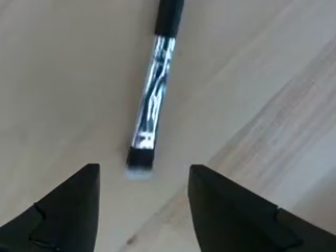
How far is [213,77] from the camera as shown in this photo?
0.13 m

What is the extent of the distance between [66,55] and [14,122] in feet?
0.10

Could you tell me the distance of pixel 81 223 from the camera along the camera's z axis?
73 millimetres

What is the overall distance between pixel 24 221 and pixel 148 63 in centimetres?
7.3

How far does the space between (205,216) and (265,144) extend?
62 millimetres

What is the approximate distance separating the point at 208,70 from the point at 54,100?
2.25 inches

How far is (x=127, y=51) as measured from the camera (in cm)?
11.7

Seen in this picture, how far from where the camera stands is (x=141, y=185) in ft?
0.45

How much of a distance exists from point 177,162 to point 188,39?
4.8 cm

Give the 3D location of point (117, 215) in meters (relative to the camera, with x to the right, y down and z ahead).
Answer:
(-0.021, 0.037, 0.138)

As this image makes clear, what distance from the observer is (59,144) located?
0.397 ft

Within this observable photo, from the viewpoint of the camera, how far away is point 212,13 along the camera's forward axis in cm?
12.0

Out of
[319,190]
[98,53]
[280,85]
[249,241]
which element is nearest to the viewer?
[249,241]

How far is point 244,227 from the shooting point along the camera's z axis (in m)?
0.07

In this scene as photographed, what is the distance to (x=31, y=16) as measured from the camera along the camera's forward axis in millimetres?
104

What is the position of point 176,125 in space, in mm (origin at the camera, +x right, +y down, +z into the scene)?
(3, 0, 131)

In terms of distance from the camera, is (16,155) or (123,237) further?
(123,237)

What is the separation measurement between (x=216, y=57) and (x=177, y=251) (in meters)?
0.09

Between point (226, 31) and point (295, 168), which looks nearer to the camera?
point (226, 31)

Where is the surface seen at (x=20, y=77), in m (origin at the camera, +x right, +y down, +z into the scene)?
(-0.051, -0.017, 0.109)

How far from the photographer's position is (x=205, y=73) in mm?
127

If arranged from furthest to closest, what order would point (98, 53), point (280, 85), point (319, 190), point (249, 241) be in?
point (319, 190) → point (280, 85) → point (98, 53) → point (249, 241)
